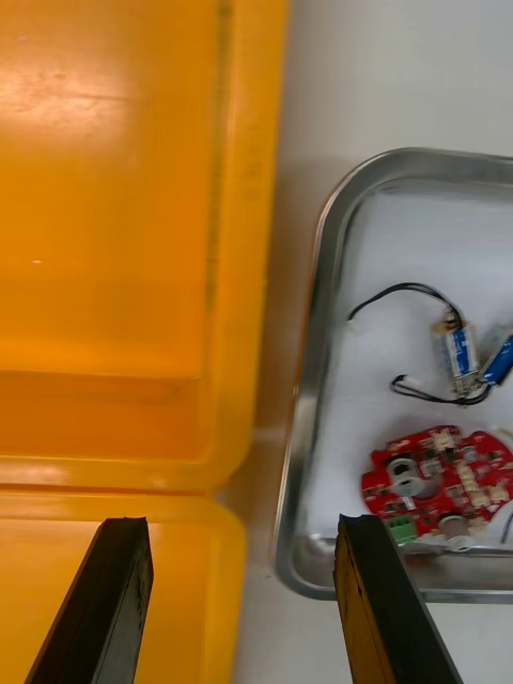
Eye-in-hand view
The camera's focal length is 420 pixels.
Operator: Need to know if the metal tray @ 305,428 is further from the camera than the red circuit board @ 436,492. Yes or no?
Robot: No.
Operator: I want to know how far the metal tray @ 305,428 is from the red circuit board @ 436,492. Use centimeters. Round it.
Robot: Straight line: 11 cm.
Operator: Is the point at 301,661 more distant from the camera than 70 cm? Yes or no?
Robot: No.
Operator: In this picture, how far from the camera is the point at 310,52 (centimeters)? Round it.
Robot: 19 cm, roughly.
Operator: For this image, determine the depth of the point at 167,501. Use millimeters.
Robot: Approximately 180 mm.
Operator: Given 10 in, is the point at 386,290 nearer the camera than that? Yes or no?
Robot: Yes.
